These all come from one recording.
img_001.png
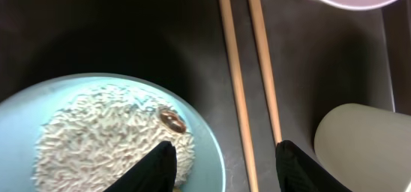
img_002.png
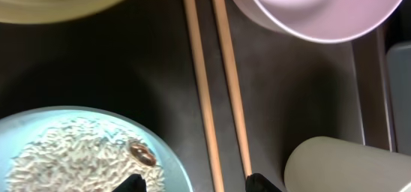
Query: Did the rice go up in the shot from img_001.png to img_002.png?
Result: No.
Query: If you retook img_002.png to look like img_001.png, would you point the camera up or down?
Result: Down.
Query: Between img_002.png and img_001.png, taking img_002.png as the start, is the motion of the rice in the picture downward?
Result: No.
